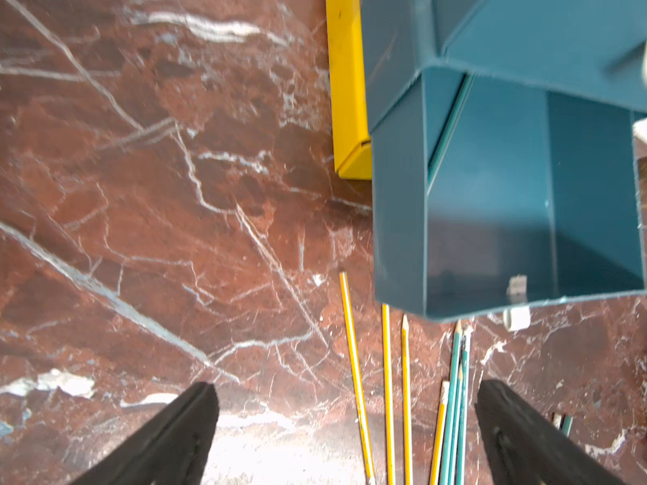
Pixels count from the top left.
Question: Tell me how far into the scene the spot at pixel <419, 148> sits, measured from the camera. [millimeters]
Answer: I'd say 130 mm.

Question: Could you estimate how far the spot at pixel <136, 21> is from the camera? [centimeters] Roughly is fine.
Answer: Roughly 23 cm from the viewpoint.

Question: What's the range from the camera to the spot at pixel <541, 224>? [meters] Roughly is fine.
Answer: The depth is 0.23 m.

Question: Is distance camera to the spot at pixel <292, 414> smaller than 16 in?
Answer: Yes.

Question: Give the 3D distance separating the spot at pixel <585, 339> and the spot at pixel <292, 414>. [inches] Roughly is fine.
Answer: Just about 15 in.

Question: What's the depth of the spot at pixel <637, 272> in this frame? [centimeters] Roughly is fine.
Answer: Roughly 17 cm from the viewpoint.

